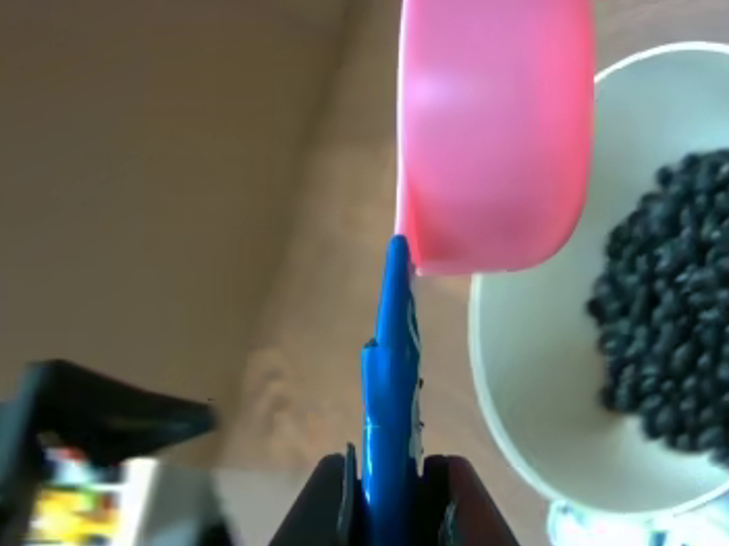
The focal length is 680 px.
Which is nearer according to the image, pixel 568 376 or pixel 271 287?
pixel 568 376

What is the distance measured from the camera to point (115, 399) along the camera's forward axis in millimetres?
314

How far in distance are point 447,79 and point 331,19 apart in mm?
878

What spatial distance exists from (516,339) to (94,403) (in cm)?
19.2

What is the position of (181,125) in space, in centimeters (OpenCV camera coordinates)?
(-24.4, -19.9, 91.0)

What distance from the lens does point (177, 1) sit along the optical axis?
2.851 ft

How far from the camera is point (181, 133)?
913 mm

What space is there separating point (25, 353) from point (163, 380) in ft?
0.601

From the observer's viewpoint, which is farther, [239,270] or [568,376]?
[239,270]

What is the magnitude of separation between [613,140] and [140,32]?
0.745m

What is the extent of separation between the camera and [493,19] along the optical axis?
120 millimetres

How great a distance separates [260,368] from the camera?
93.6cm

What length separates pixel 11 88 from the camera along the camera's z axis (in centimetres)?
83.7

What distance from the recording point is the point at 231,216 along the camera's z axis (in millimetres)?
963

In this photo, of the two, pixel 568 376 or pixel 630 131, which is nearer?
pixel 630 131

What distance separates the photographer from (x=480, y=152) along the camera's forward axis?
4.68 inches

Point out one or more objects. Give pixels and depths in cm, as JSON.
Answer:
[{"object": "bowl", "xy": [522, 368], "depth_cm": 30.0}, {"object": "scoop", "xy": [495, 98], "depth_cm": 11.8}]

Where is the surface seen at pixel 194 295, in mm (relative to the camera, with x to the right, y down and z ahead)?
(-241, 31, 977)
